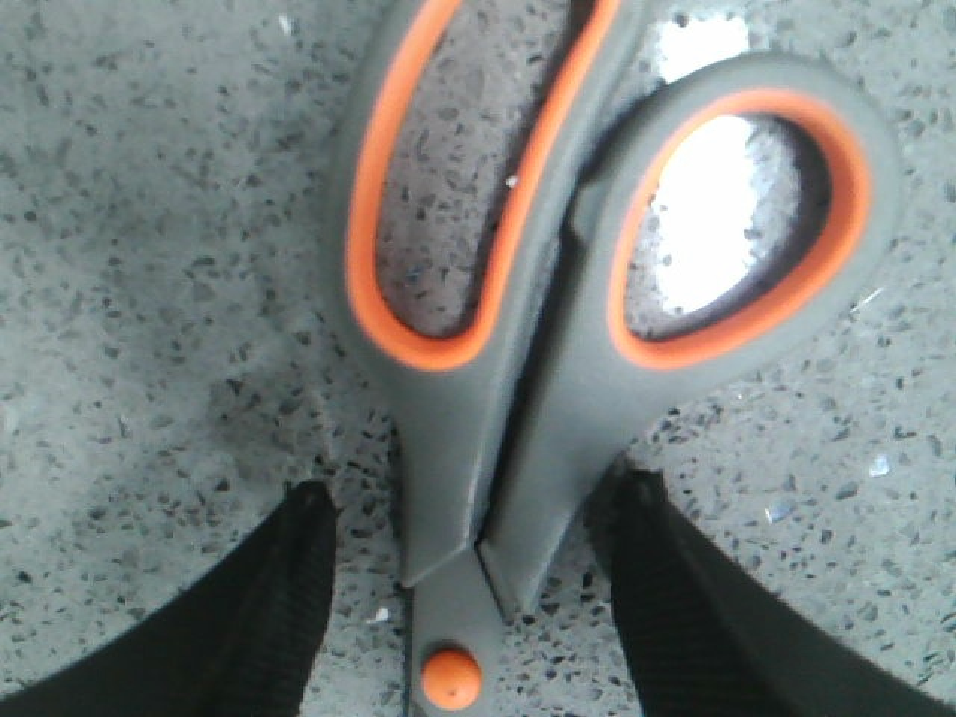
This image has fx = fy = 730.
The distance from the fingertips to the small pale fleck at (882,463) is 6.8 centimeters.
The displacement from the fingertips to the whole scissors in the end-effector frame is 0.0 centimeters left, 0.6 centimeters down and 0.5 centimeters forward.
